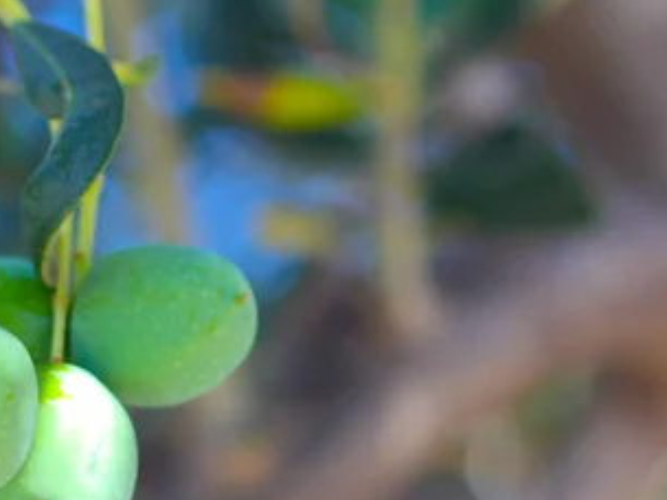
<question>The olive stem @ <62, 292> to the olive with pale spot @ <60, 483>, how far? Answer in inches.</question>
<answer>1 inch</answer>
